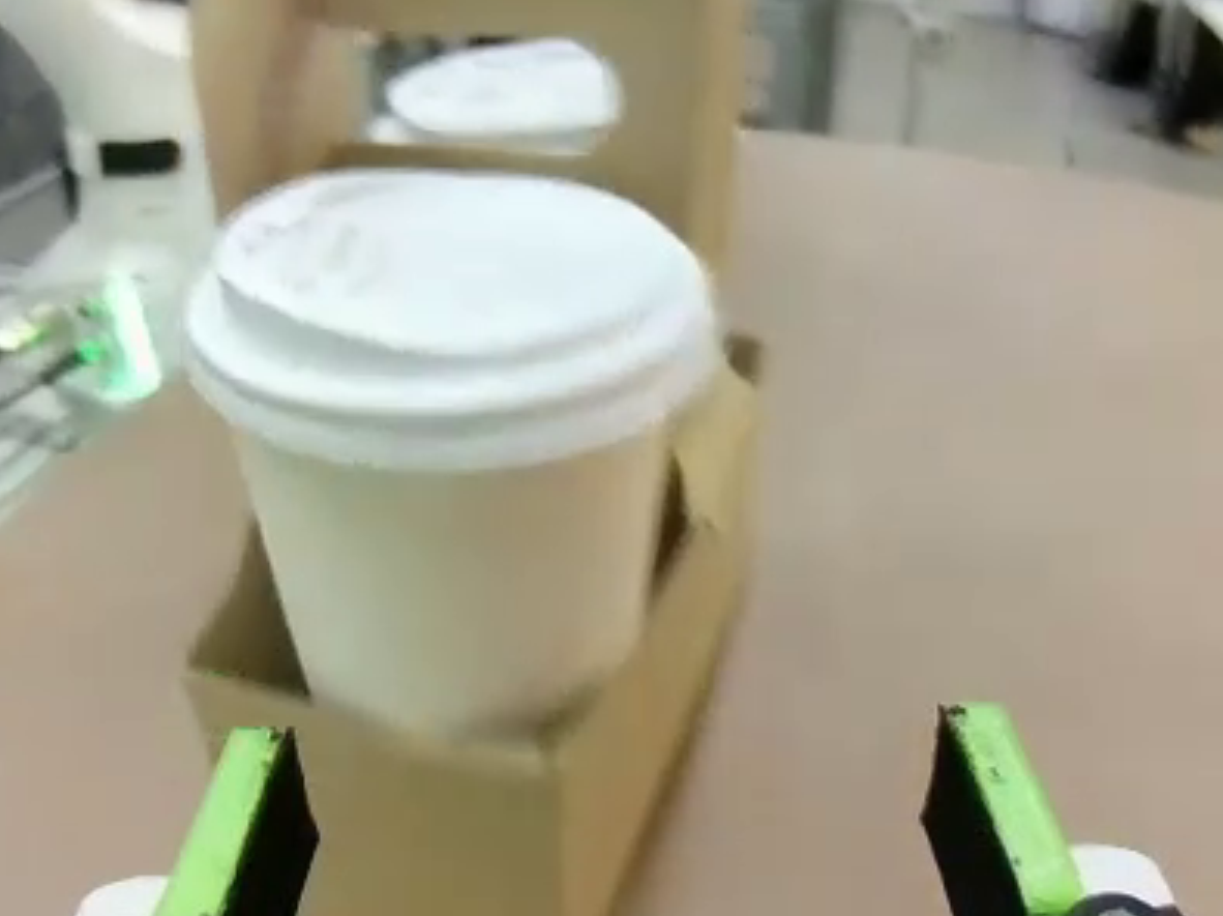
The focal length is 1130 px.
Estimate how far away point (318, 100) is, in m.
0.227
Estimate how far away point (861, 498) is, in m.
0.413
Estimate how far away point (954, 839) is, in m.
0.132
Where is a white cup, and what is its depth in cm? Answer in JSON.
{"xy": [451, 364], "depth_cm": 15.6}
